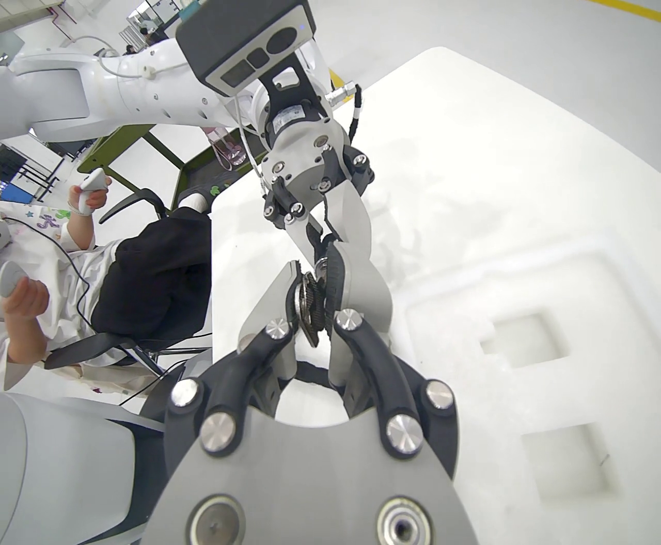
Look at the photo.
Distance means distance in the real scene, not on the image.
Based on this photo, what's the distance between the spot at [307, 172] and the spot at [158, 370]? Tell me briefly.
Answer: 0.835 m or so.
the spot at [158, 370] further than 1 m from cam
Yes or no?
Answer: No
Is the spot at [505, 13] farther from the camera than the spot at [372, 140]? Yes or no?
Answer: Yes
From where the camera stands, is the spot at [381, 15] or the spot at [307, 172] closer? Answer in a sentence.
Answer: Pretty sure it's the spot at [307, 172].
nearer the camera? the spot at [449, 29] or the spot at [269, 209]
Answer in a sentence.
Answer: The spot at [269, 209] is closer.
